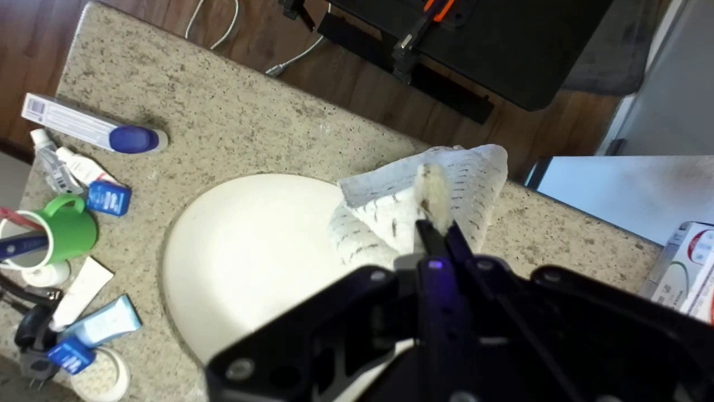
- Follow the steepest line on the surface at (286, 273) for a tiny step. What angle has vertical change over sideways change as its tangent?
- 2 deg
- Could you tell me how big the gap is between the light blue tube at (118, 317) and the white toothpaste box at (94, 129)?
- 21.6 cm
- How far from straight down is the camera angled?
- 10 deg
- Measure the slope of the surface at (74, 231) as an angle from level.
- 89 deg
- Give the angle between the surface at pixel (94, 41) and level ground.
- 0 deg
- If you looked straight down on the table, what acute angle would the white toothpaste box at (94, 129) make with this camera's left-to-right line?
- 20 deg
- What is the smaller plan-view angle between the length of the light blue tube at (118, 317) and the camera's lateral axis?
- 30 deg
